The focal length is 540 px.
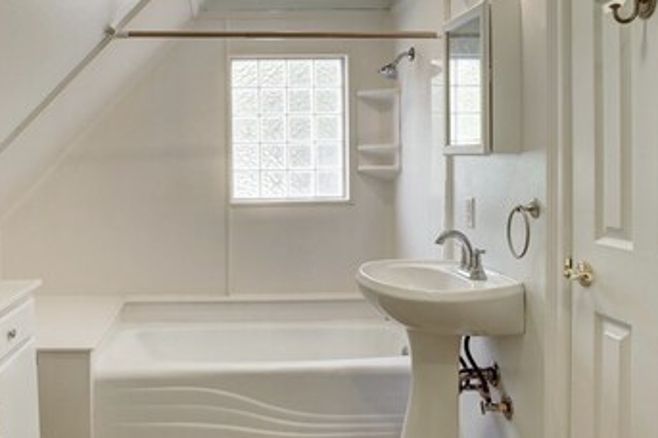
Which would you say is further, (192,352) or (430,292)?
(192,352)

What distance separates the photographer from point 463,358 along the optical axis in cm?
242

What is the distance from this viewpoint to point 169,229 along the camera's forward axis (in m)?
3.32

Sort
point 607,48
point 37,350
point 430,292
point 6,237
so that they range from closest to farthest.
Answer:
point 607,48 < point 430,292 < point 37,350 < point 6,237

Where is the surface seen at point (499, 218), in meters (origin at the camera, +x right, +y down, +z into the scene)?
(0.60, -0.01, 2.16)

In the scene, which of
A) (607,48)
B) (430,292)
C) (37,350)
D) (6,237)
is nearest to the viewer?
(607,48)

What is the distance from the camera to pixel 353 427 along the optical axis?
2681 millimetres

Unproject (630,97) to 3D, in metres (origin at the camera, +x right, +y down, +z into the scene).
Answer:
(0.73, -0.31, 1.52)

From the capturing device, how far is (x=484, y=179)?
2.26m

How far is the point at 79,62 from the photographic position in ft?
6.95

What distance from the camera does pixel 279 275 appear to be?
348 centimetres

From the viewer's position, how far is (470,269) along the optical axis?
2.19 metres

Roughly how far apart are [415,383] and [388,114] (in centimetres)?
178

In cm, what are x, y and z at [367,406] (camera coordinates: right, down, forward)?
(15, 86, 269)

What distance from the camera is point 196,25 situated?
10.7 ft

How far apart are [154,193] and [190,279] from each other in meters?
0.59

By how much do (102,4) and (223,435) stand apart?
197cm

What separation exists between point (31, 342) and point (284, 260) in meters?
1.73

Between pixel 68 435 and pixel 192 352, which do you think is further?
pixel 192 352

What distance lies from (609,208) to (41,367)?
2.23 m

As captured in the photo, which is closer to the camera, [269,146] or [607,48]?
[607,48]

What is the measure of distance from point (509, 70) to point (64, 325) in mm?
2300

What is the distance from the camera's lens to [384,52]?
3434 millimetres
